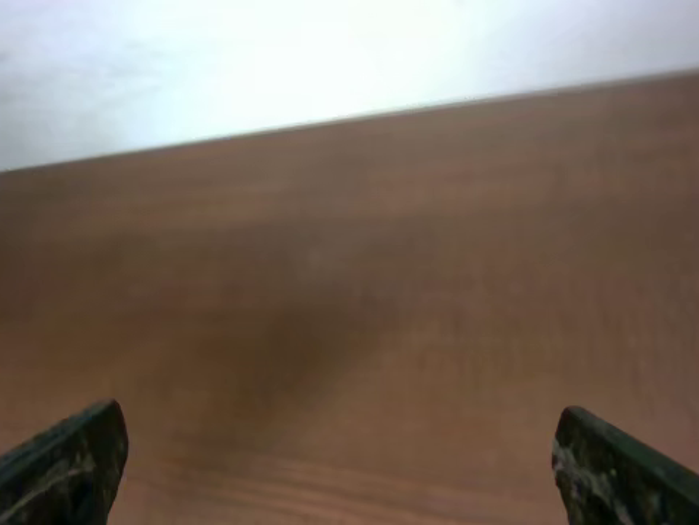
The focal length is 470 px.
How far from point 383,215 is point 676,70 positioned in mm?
317

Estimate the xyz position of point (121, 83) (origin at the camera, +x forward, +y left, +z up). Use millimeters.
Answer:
(570, 278, 218)

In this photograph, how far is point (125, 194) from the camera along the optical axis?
0.619m

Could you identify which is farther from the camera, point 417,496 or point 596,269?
point 596,269

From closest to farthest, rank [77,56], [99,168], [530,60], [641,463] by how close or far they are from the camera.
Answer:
[641,463]
[530,60]
[77,56]
[99,168]

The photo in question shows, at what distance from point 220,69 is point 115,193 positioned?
23.0cm

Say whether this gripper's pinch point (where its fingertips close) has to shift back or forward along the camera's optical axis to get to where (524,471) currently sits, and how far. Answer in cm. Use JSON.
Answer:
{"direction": "forward", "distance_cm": 22.1}

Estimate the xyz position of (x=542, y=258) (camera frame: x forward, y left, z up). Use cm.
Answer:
(39.5, -16.1, 0.3)

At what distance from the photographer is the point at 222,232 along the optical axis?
527 mm

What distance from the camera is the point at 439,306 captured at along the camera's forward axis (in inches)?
15.74

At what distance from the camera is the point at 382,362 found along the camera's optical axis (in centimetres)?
38.8

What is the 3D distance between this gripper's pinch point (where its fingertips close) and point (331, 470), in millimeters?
286

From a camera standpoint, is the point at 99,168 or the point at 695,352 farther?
the point at 99,168

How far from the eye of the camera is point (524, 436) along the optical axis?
1.074 ft

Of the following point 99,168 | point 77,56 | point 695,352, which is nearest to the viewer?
point 695,352

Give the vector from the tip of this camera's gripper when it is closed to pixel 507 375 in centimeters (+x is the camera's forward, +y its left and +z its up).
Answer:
(25.8, -11.9, -5.0)

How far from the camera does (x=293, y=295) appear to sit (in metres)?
0.452

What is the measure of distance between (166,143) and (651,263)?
0.586 m

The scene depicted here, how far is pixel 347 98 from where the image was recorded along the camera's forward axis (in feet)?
1.785

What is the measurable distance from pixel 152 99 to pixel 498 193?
43.3 cm

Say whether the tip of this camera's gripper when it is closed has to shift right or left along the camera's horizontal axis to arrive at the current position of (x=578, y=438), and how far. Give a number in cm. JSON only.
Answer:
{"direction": "right", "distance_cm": 4.3}

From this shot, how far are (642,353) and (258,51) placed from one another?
0.456 metres

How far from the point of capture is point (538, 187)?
0.435m

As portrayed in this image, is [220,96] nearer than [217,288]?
No

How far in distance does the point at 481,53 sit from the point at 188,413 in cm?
44.3

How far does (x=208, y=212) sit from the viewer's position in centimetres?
55.2

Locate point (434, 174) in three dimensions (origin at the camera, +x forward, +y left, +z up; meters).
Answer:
(0.479, -0.086, 0.089)
